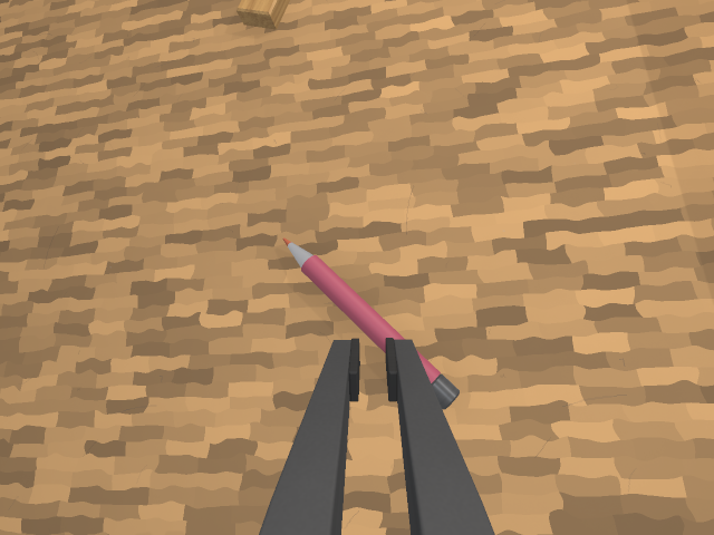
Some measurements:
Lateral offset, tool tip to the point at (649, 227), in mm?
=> From here, 163 millimeters right.
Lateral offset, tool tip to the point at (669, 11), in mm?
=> From here, 199 millimeters right.
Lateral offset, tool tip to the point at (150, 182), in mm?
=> From here, 173 millimeters left.
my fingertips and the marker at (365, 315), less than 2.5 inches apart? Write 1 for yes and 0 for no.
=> 0
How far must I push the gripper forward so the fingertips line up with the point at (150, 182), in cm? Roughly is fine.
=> 19 centimeters from the fingertips.
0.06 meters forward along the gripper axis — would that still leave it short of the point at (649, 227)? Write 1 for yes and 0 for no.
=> 1
